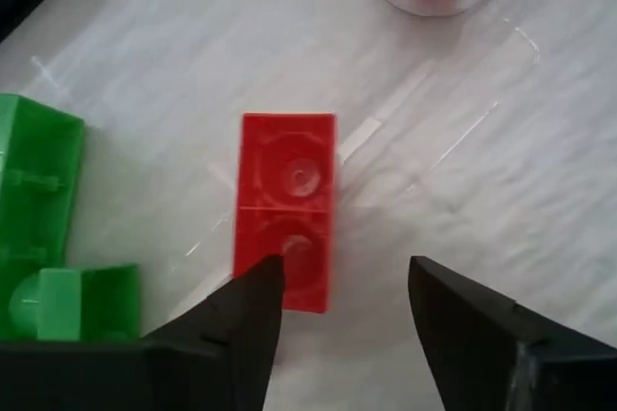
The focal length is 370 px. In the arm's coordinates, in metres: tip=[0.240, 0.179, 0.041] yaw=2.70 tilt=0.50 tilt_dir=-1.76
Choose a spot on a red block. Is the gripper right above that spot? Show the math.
Red block: at (288, 211)
Spot straight below the gripper: (340, 270)
Error right in the picture ≈ -0.013 m
Error up in the picture ≈ 0.018 m
Picture right, in the arm's axes = (cos(yaw), sin(yaw)) = (cos(2.70), sin(2.70)) = (-0.904, 0.427)
Picture up, in the arm's axes = (-sin(yaw), cos(yaw)) = (-0.427, -0.904)
Move = error right · picture right + error up · picture up = -0.013 · (-0.904, 0.427) + 0.018 · (-0.427, -0.904) = (0.004, -0.022) m
Target = tip + move = (0.240, 0.179) + (0.004, -0.022) = (0.244, 0.157) m
Length of the move = √(0.004² + (-0.022)²) = 0.022 m
Lined up (within 0.02 m)? 0.022 ≥ 0.02, so no
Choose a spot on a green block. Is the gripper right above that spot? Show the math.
Green block: at (11, 217)
Spot straight below the gripper: (340, 270)
Error right in the picture ≈ -0.128 m
Error up in the picture ≈ 0.021 m
Picture right, in the arm's axes = (cos(yaw), sin(yaw)) = (cos(2.70), sin(2.70)) = (-0.904, 0.427)
Picture up, in the arm's axes = (-sin(yaw), cos(yaw)) = (-0.427, -0.904)
Move = error right · picture right + error up · picture up = -0.128 · (-0.904, 0.427) + 0.021 · (-0.427, -0.904) = (0.107, -0.074) m
Target = tip + move = (0.240, 0.179) + (0.107, -0.074) = (0.347, 0.105) m
Length of the move = √(0.107² + (-0.074)²) = 0.130 m
Lined up (within 0.02 m)? 0.130 ≥ 0.02, so no
